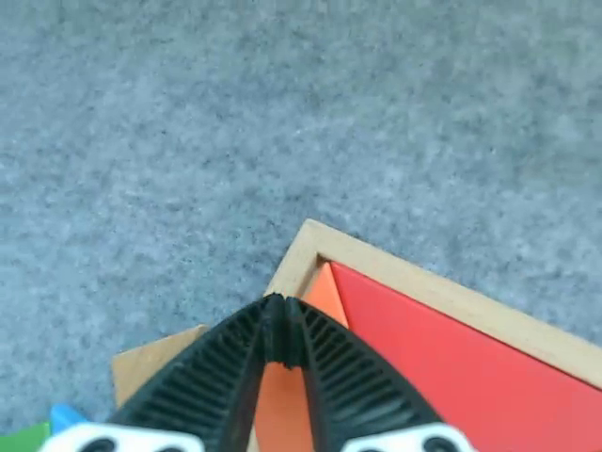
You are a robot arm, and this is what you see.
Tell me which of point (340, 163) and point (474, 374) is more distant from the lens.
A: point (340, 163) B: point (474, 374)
A

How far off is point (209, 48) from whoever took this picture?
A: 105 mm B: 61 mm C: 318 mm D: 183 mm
D

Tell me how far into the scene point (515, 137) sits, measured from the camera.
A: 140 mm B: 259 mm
A

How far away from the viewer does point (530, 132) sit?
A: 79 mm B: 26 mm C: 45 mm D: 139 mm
D

